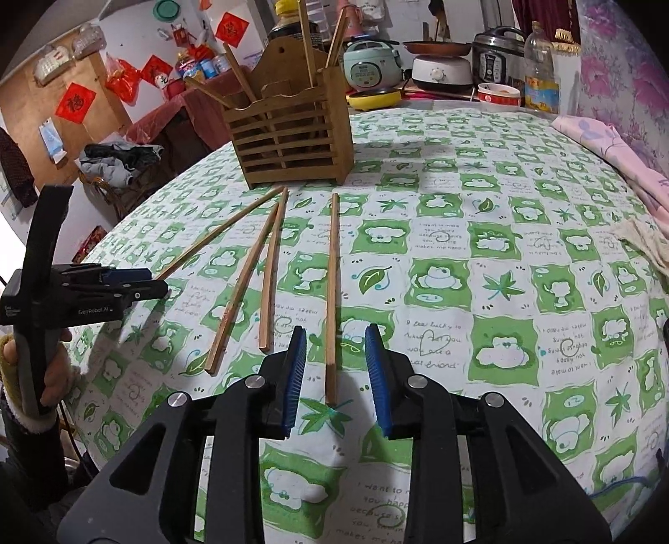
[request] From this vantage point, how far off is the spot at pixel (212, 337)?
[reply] 16.8 cm.
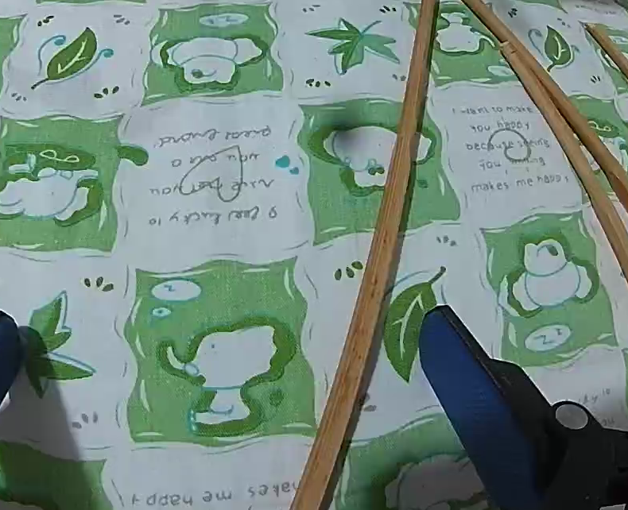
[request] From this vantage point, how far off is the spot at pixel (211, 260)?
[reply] 12.1 cm.
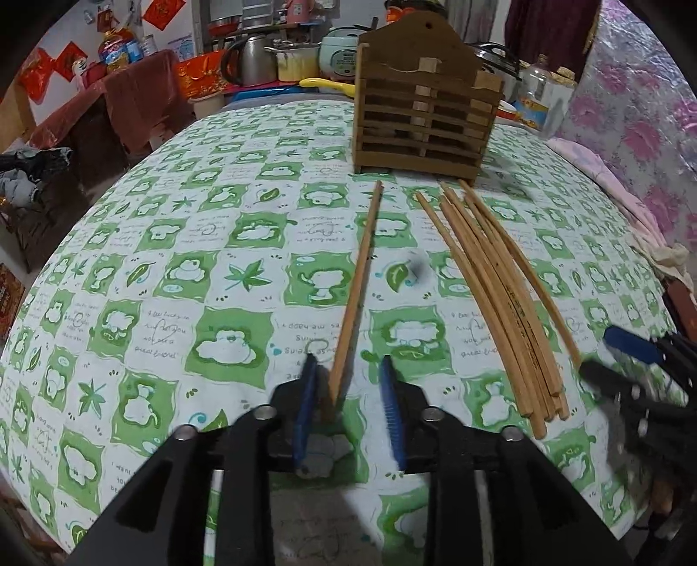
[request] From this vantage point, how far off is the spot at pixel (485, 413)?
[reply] 11.6 cm.
